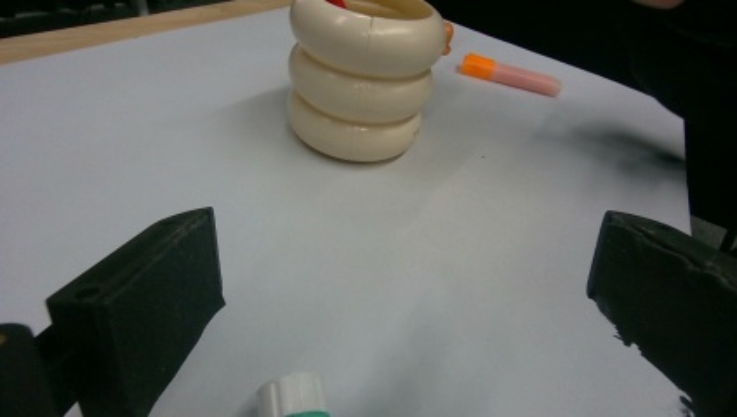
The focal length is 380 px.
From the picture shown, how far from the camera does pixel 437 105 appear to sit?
1.210ft

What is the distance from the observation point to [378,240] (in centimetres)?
22.4

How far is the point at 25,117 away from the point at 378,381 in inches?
11.12

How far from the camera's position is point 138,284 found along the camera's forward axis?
0.203 feet

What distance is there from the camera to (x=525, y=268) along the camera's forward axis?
22.8 cm

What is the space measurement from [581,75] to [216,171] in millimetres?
501

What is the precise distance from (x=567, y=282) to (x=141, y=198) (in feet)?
0.84

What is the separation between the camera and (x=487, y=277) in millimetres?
218

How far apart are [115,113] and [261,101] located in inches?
4.16

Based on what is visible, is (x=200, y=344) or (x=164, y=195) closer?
(x=200, y=344)

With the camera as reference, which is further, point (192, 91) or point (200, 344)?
point (192, 91)

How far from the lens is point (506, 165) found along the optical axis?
1.016 feet

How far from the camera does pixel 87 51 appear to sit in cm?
32.8

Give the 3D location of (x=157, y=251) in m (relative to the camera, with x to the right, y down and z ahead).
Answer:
(-0.038, 0.008, 0.068)

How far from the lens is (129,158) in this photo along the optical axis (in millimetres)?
238

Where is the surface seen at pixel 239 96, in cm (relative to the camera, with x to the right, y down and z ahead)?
(-10.9, -9.5, 31.6)

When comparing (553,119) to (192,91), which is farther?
(553,119)

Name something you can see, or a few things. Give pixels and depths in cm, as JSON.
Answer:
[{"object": "cream ringed holder", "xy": [365, 82], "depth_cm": 23.3}, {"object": "orange marker", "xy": [510, 73], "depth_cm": 43.2}, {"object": "green-and-white marker", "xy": [294, 397], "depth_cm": 13.0}]
